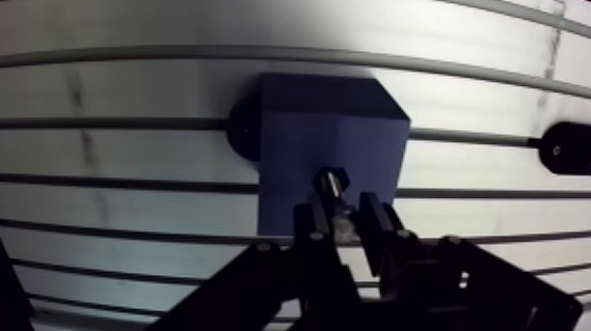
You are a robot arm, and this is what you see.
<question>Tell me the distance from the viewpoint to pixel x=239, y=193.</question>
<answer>0.291 m</answer>
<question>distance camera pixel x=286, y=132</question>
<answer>0.192 m</answer>
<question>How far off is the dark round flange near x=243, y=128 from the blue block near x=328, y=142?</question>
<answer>0.074 m</answer>
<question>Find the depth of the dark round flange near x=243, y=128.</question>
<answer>0.250 m</answer>
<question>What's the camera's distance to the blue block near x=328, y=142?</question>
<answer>0.196 m</answer>
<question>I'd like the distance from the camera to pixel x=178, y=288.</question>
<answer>0.337 m</answer>
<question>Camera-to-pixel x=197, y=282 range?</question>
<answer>0.336 m</answer>
